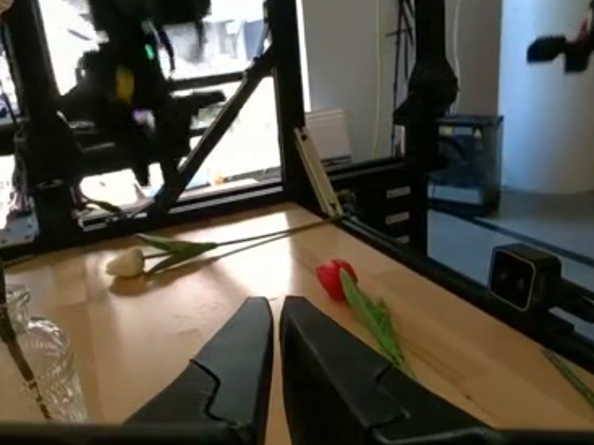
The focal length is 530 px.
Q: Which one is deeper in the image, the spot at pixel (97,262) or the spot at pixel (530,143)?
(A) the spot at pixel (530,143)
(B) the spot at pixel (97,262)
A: A
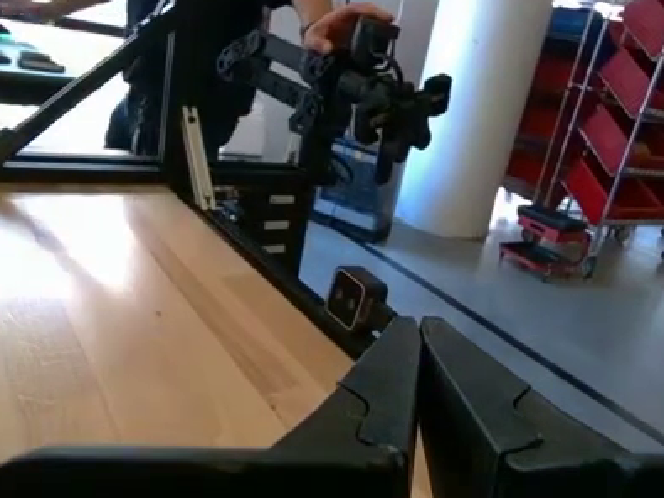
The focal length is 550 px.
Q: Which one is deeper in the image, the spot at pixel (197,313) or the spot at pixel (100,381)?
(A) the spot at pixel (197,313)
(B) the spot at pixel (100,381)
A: A
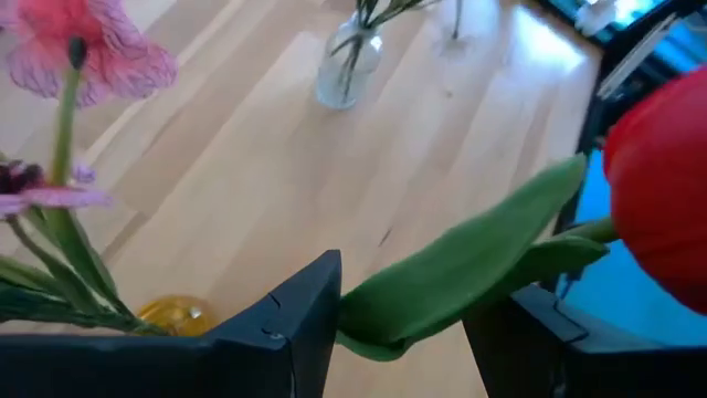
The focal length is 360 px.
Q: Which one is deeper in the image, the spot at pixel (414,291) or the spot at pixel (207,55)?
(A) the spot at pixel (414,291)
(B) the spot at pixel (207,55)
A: B
